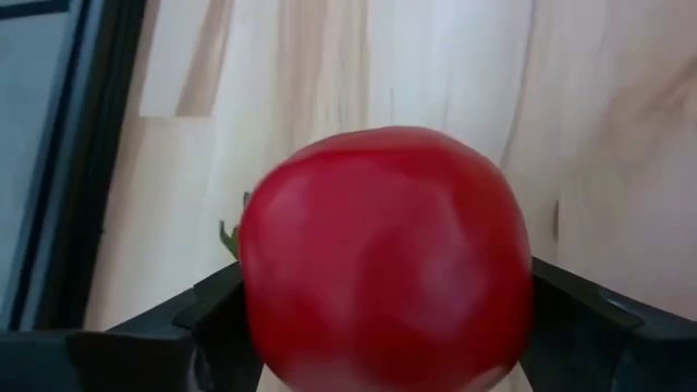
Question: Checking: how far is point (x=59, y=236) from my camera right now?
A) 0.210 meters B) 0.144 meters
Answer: B) 0.144 meters

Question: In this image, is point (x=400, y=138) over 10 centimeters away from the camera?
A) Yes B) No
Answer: B) No

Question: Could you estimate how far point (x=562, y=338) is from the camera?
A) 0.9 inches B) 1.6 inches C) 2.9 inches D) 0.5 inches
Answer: C) 2.9 inches

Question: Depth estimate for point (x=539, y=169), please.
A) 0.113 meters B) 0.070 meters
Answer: A) 0.113 meters

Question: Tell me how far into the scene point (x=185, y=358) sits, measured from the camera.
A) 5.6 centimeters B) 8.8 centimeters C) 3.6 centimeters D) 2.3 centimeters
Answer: A) 5.6 centimeters

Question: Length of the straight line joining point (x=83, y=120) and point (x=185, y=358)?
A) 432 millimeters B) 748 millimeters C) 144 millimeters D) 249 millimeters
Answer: C) 144 millimeters

